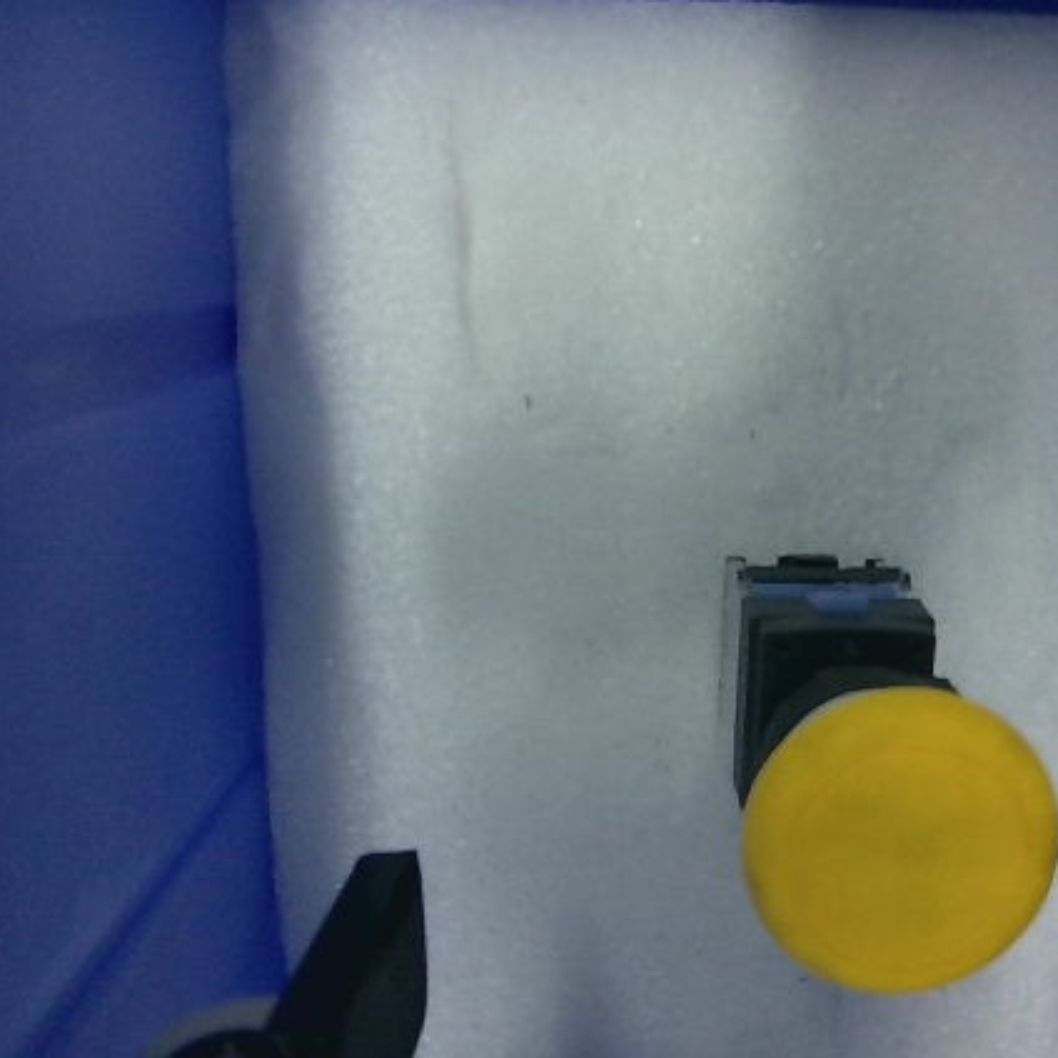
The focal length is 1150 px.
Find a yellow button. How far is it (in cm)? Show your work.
Location: (904, 807)
Edge pixels: (744, 840), (1056, 840)
Apparent size = 1056 − 744 = 312 px
Physical size ≈ 3.7 cm
Distance = focal length × physical size ÷ apparent size = 1150 × 3.7 ÷ 312 = 13.6 cm
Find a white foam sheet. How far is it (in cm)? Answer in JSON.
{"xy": [632, 295], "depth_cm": 20.2}
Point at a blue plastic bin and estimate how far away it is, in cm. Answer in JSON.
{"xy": [73, 852], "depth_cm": 14.8}
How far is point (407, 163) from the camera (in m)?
0.199
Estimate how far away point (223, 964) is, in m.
0.188
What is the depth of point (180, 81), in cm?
18.0
